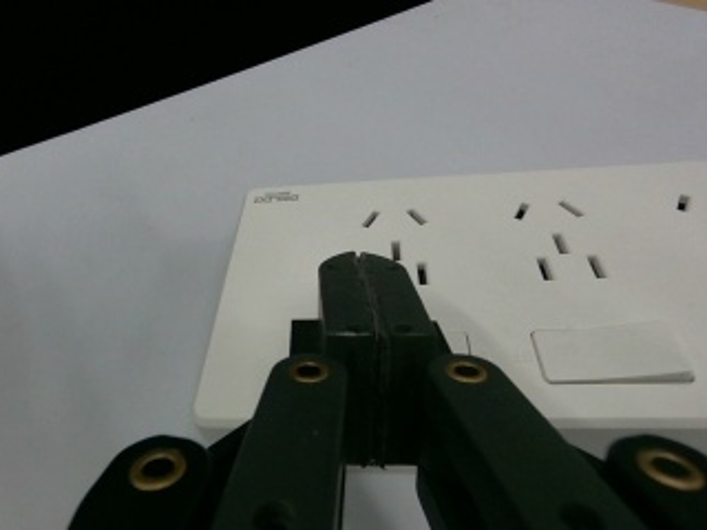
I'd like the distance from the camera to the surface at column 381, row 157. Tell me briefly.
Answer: Roughly 0.213 m from the viewpoint.
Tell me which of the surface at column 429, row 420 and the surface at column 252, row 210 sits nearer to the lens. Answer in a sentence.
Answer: The surface at column 429, row 420 is nearer the lens.
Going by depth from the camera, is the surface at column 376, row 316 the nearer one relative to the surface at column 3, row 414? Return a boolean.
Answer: True
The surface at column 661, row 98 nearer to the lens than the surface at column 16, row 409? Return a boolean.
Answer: False
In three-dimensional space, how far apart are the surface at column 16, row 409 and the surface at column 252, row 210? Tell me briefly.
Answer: Estimated: 0.093 m.
